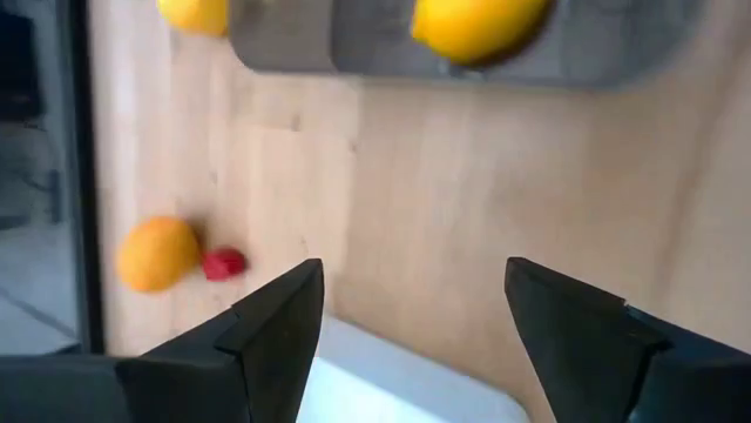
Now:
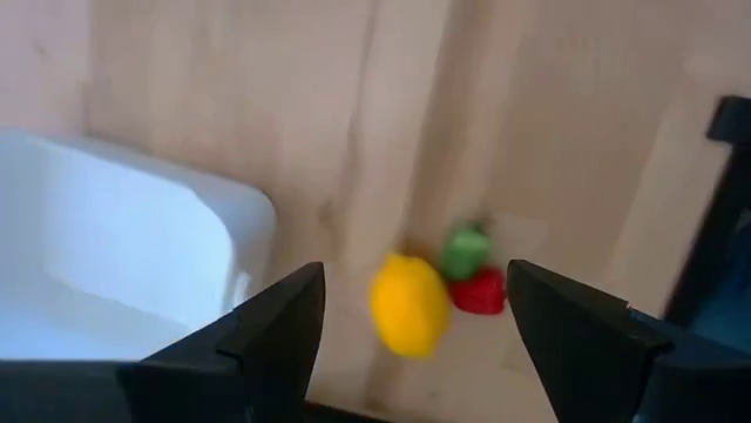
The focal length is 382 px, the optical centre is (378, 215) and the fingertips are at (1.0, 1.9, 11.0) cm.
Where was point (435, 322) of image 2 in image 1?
out of view
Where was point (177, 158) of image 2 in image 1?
[424, 350]
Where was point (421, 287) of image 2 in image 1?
out of view
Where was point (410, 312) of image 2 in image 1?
out of view
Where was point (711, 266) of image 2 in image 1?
out of view
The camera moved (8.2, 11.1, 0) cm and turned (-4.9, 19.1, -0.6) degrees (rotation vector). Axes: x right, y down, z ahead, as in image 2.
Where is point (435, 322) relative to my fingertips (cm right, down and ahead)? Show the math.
Same point in image 1: out of view, so can't triangulate
Depth by eye ≈ 23.2 cm
Right of the camera = (x - centre x) · depth / focal length = (435 - 378) · 23.2 / 382 = 3.5 cm
Down from the camera = (y - centre y) · depth / focal length = (322 - 215) · 23.2 / 382 = 6.5 cm
Offset = (right, down, depth) - fingertips = (3.5, 6.5, 23.2) - (1.0, 1.9, 11.0) = (2.5, 4.6, 12.2) cm
Between the fingers? no
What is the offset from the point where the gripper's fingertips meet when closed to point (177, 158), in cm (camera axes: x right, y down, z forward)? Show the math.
Same point in image 1: (424, 350)
Lens distortion: small
Without the rotation = (424, 350) rotated by (4.9, -19.1, 0.6) degrees = (294, 316)
Parallax in y = 316 - 158 = 158 px
Pixels from centre = 316 - 215 = 101 px
Depth = (focal length · move down - pixels from centre · move ahead) / parallax = (382 · 11.1 - 101 · 0) / 158 = (4240.2 - 0) / 158 = 4240.2 / 158 = 26.8 cm
Right of the camera = (x - centre x) · depth / focal length = (177 - 378) · 26.8 / 382 = -14.1 cm
Down from the camera = (y - centre y) · depth / focal length = (158 - 215) · 26.8 / 382 = -4.0 cm
Offset = (right, down, depth) - fingertips = (-14.1, -4.0, 26.8) - (1.0, 1.9, 11.0) = (-15.1, -5.9, 15.8) cm
Between the fingers? no
